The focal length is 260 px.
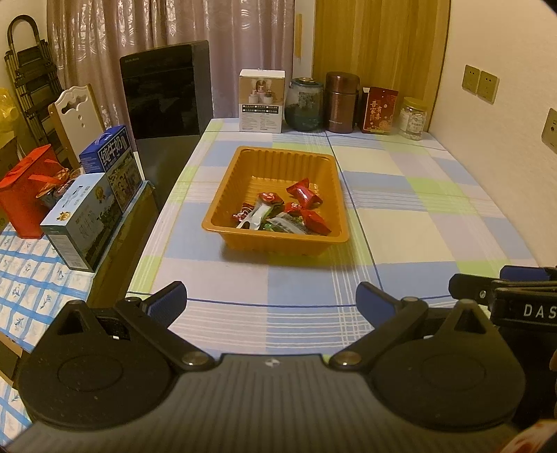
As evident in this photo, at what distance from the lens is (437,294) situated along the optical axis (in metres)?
0.350

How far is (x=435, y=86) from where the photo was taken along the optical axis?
2.484 feet

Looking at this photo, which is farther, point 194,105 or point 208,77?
point 208,77

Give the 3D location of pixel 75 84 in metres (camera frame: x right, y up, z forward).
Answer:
(-1.553, 1.071, 1.400)

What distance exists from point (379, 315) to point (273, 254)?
31.6cm

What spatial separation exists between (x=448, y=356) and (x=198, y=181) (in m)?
0.577

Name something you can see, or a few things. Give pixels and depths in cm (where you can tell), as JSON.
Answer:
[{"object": "glass jar", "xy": [302, 104]}, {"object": "white box", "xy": [261, 101], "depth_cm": 71.6}, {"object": "black appliance", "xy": [166, 94], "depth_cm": 86.3}, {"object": "brown canister", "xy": [343, 102], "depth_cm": 74.3}, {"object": "red bag", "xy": [24, 195]}, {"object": "orange plastic tray", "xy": [222, 195], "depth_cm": 42.8}]

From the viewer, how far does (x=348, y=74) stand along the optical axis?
71.9cm

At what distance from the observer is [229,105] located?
1.704 metres

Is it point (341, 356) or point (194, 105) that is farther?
point (194, 105)

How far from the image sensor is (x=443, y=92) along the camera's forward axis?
2.435ft

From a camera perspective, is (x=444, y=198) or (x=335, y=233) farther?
(x=444, y=198)

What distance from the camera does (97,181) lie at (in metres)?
0.712

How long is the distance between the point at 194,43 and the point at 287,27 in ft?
2.660

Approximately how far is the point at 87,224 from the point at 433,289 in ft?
2.916

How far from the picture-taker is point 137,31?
1.205 m

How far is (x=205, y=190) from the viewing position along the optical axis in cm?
54.5

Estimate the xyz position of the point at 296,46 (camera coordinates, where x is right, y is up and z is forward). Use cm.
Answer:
(11.7, 81.0, 101.6)
